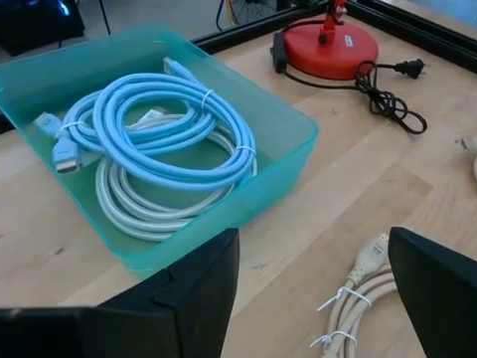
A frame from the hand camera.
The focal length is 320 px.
Relative to my gripper, is the teal bin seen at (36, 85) on the left or the right?
Answer:
Left
From the fingertips, how far forward (along the gripper axis) is the teal bin?
Answer:
0.235 m
